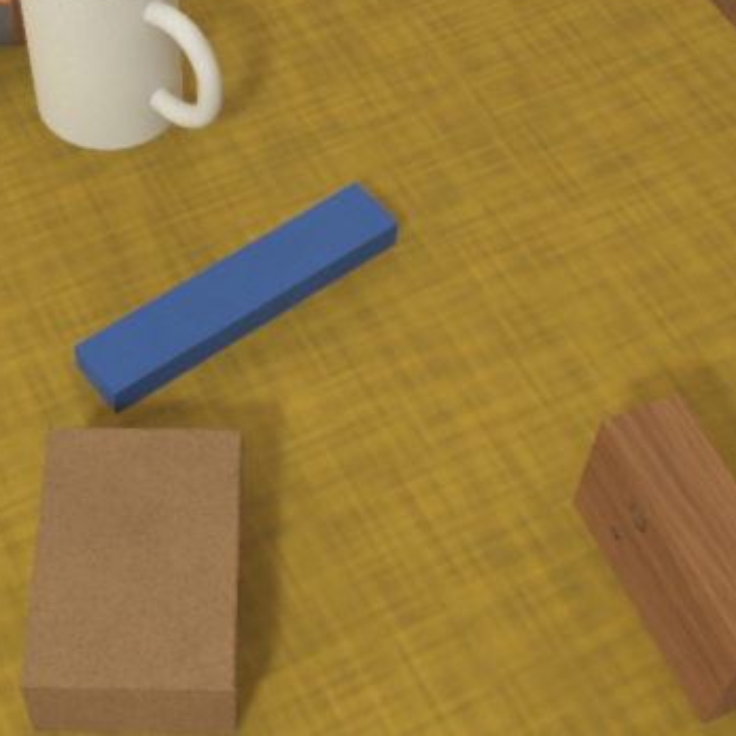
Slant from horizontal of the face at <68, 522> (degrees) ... 0
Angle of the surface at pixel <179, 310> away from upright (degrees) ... 90
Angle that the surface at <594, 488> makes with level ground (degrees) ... 90
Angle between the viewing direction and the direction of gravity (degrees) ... 34
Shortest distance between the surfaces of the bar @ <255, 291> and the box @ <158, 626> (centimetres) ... 3.1
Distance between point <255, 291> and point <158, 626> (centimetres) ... 16.2
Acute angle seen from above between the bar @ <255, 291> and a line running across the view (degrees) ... 39
